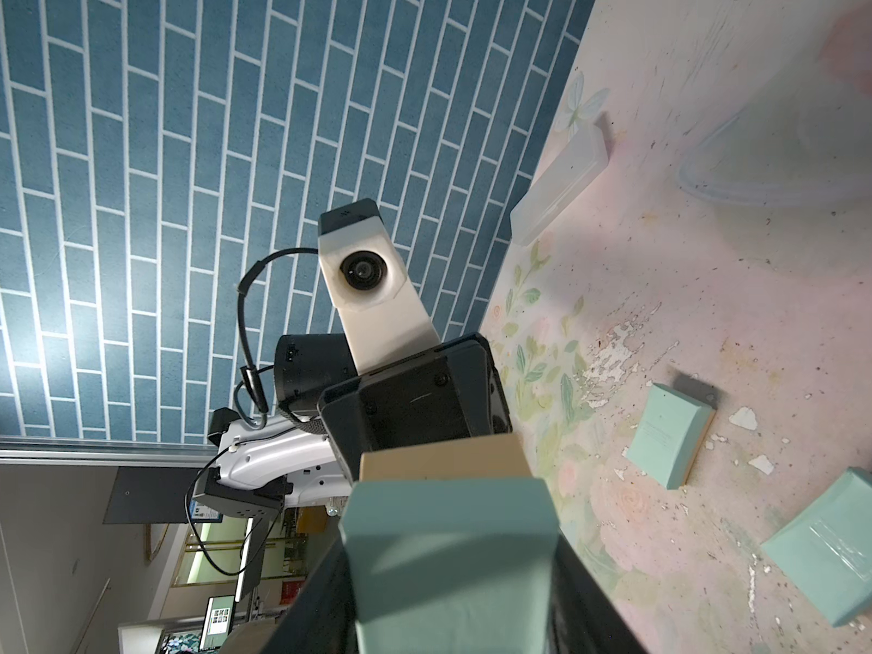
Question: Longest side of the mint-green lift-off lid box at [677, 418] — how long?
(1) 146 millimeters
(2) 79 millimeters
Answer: (2)

